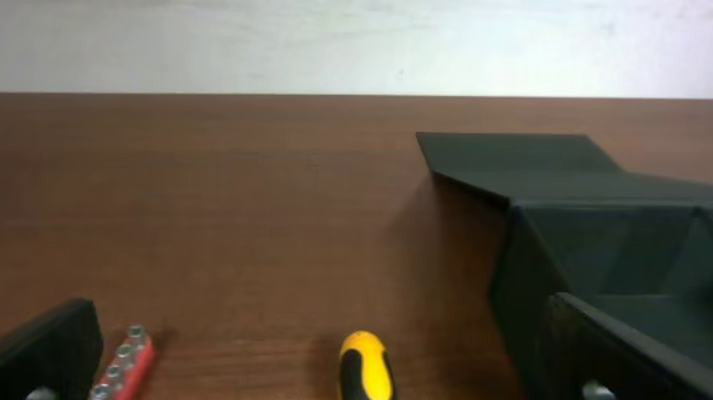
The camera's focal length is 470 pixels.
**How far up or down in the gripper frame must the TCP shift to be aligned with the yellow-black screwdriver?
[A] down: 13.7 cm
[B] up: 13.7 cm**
[A]

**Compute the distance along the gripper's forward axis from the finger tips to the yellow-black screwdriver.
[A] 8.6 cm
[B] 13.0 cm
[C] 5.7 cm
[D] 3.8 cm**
[A]

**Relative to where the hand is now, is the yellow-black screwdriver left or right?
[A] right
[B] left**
[A]

